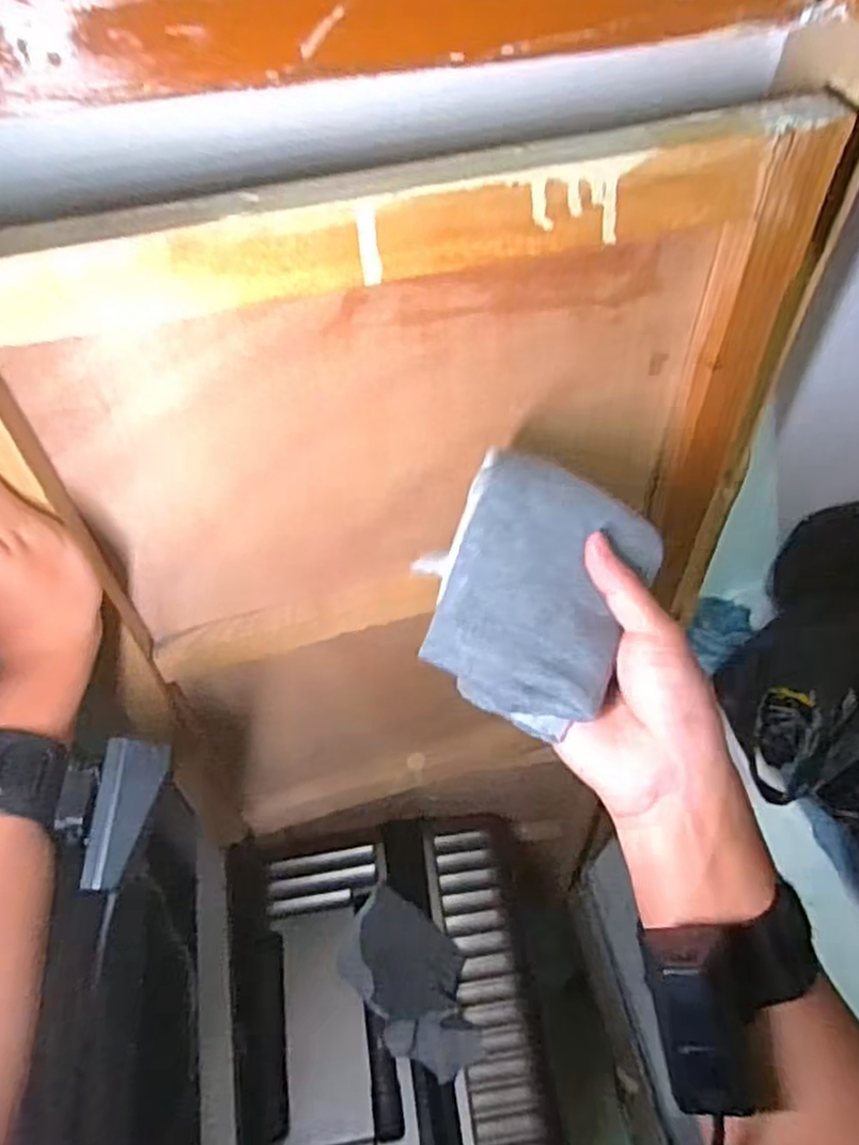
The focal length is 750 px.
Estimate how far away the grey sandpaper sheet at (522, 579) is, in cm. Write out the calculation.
Edge pixels: (593, 483), (471, 703)
Actual size ≈ 12.3 cm
Size in pixels = sqrt((593 - 471)^2 + (703 - 483)^2) = 252 px
Distance from the camera = focal length * actual size / size in pixels = 750 * 12.3 / 252 = 36.6 cm
